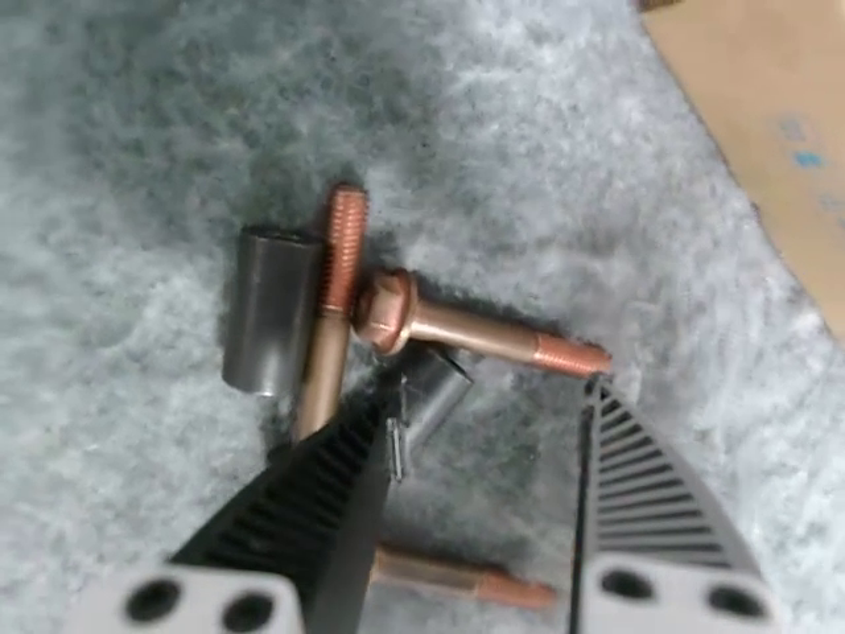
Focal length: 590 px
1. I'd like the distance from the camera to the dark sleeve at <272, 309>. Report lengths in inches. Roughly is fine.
Estimated at 5 inches.
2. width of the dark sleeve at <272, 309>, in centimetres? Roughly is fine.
About 2 centimetres across.
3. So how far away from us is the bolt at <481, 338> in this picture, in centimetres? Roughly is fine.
The camera is 15 centimetres from the bolt at <481, 338>.
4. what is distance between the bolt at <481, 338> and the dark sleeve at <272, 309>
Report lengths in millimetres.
52 millimetres
